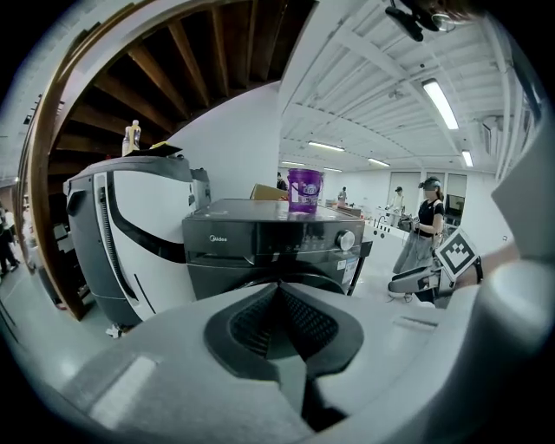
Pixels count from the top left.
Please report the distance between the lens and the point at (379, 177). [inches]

184 in from the camera.

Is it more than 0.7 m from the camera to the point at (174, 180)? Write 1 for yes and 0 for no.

0

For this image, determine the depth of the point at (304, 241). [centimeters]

It's 37 cm away.

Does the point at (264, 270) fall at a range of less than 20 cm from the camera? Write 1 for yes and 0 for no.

0

